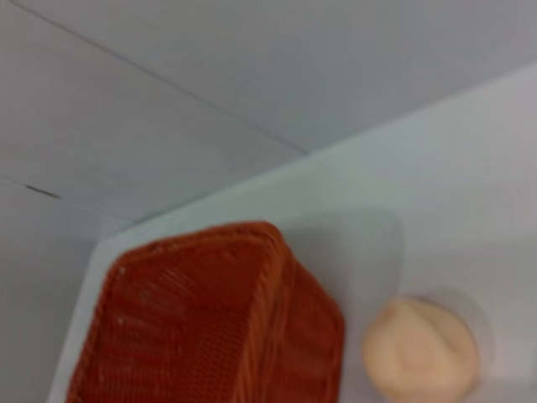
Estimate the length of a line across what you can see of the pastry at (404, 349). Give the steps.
Real size ~ 6.0 cm
Endpoints: (362, 349), (477, 349)
Apparent size = 477 - 362 = 115 px
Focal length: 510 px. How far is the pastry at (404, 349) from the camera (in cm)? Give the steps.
Distance from the camera = focal length * real size / apparent size = 510 * 6.0 / 115 = 26.6 cm
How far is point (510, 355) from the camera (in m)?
0.26
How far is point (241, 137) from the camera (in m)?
0.47
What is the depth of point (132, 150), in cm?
52.8
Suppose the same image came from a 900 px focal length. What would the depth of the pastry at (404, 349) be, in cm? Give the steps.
Distance from the camera = focal length * real size / apparent size = 900 * 6.0 / 115 = 47.0 cm
